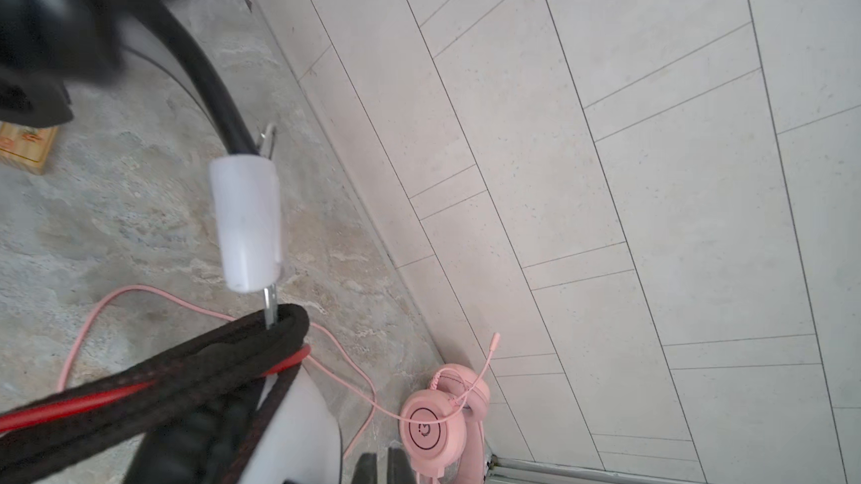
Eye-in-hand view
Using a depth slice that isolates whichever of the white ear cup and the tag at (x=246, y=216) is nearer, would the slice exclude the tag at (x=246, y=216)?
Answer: No.
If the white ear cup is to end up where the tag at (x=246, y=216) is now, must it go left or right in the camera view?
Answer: Left.
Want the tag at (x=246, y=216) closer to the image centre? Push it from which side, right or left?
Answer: Left.
